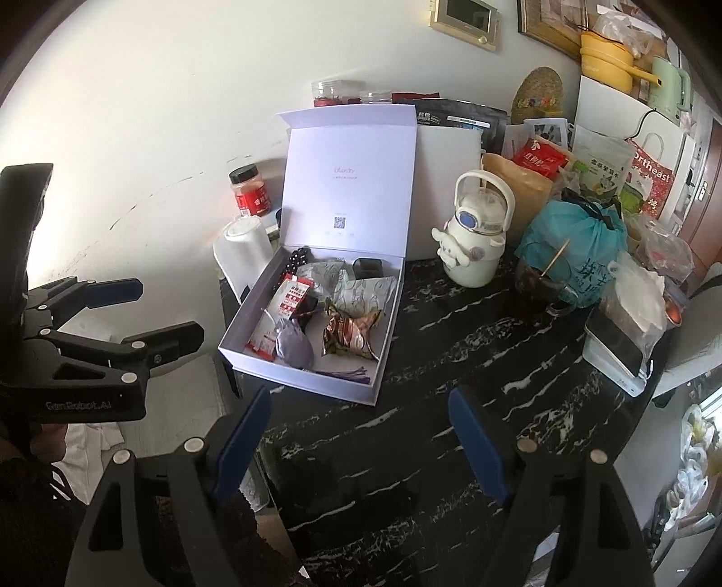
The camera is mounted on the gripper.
1. Which is the closer of the two, pixel 217,276 or pixel 426,447?
pixel 426,447
2. is pixel 270,456 closer than 25 in to the camera
(yes/no)
yes
3. Range to pixel 286,417? Answer in inches.
roughly 13.8 in
4. Depth of pixel 303,332 from the viewer? Answer in inches.
roughly 16.6 in
5. Which is at a greater distance from the camera, pixel 492,283 or pixel 199,356?
pixel 199,356
6. Distance between pixel 426,447 and pixel 303,332 please
Answer in inches.
roughly 9.6 in
